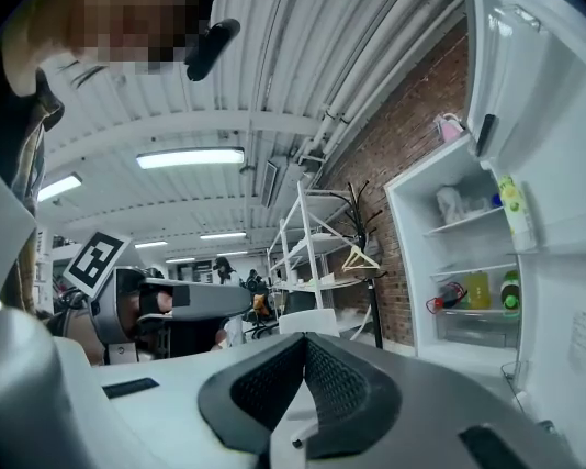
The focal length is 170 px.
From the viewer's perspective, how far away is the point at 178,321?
12.5cm

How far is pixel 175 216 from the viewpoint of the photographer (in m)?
3.519

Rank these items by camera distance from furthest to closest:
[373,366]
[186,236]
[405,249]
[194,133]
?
[186,236] → [194,133] → [405,249] → [373,366]

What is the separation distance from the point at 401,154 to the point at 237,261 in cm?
440.2

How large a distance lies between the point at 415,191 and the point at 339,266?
165.1 centimetres

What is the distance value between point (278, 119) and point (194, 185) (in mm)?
1980

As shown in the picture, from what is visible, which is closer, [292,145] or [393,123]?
[393,123]

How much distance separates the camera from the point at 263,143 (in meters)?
2.172

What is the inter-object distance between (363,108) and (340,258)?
1753mm

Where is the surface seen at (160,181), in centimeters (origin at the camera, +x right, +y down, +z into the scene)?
(-232.8, -95.3, 248.3)

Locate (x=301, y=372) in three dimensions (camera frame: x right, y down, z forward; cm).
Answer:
(0.4, 9.3, 9.0)

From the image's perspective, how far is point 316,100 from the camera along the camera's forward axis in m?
1.595

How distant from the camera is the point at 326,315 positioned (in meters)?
1.180

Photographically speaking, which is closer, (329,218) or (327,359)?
(327,359)

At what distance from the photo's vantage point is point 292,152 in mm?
2317

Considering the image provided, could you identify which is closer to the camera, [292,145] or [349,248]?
[349,248]

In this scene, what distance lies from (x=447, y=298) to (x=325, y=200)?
4.522 ft

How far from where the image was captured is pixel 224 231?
15.161ft

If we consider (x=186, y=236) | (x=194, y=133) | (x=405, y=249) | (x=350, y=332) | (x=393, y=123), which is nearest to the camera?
(x=405, y=249)

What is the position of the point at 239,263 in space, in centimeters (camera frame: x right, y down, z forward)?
(-150.0, 78.7, 451.7)

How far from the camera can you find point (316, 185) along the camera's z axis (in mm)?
2698

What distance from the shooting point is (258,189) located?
330.4 cm

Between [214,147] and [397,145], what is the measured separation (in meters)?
1.826
